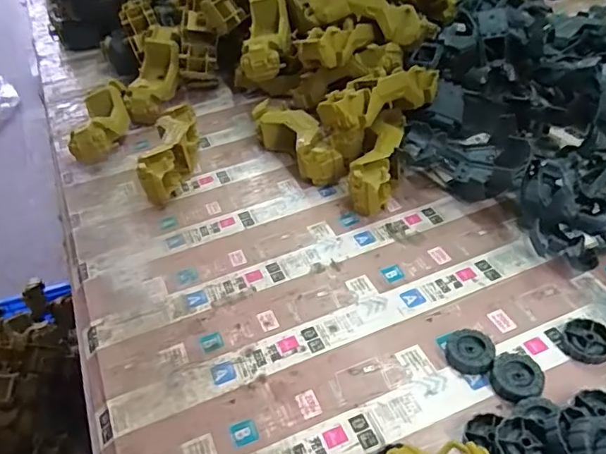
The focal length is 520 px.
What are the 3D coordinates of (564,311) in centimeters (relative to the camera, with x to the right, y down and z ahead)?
(23.6, 7.7, 47.4)

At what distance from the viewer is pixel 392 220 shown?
58.8cm

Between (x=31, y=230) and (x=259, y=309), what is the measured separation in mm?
1567

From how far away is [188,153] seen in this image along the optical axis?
2.245ft

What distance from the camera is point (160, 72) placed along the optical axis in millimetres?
841

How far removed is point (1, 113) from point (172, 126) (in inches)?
87.86

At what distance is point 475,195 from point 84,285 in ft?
1.457

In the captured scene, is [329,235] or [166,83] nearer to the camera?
[329,235]

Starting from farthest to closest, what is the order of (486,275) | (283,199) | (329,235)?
(283,199)
(329,235)
(486,275)

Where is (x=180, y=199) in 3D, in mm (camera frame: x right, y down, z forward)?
(-155, -34, 651)

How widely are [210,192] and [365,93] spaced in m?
0.228

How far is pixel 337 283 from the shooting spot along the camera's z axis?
521mm

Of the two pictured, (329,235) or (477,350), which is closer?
(477,350)

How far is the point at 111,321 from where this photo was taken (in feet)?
1.663

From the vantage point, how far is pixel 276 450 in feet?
1.303

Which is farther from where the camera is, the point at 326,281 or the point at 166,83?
the point at 166,83

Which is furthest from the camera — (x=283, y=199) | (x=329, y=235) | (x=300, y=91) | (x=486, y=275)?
(x=300, y=91)

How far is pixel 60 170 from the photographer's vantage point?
724 mm

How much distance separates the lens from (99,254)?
1.904ft

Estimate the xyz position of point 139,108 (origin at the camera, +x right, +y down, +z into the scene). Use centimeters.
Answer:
(-24.9, -18.0, 78.4)

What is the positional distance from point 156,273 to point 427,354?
29.2 cm

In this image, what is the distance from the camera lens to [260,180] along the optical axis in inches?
26.45

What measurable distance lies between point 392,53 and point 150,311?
0.448 metres
